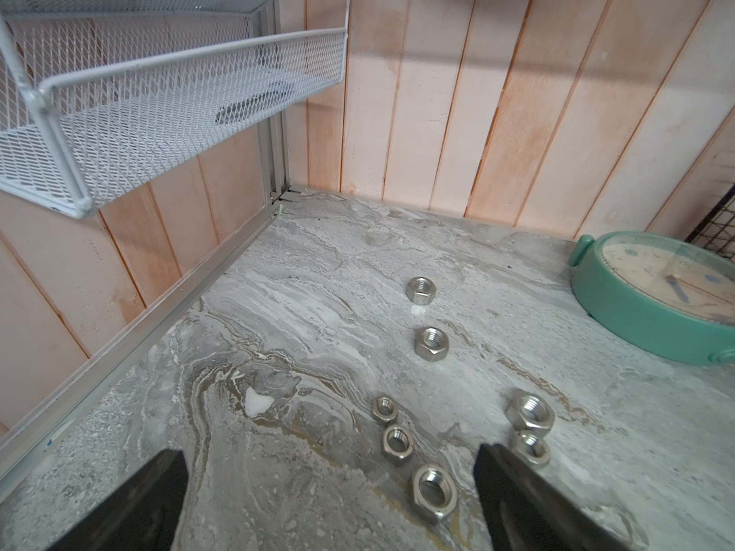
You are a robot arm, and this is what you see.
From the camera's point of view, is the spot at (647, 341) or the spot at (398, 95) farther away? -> the spot at (398, 95)
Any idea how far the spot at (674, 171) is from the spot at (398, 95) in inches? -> about 11.9in
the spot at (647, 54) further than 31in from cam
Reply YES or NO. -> NO
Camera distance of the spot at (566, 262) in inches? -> about 14.1in
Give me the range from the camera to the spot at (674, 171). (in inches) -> about 14.5in
